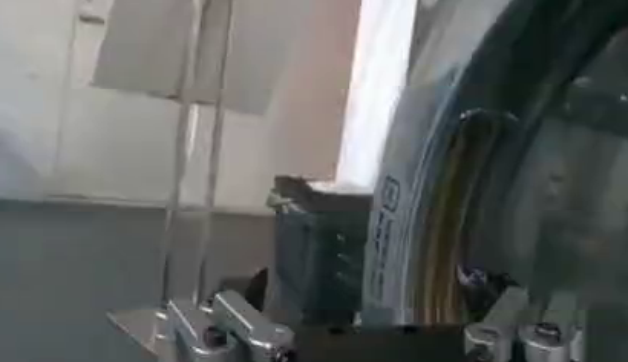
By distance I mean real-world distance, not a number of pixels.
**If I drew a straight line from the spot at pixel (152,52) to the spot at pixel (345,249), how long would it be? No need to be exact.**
3 ft.

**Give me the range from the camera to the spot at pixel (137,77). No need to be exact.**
4 ft.

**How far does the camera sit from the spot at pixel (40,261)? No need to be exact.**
7 ft.

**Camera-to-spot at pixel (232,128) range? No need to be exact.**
11 ft.

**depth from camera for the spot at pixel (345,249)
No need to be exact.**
5 ft.

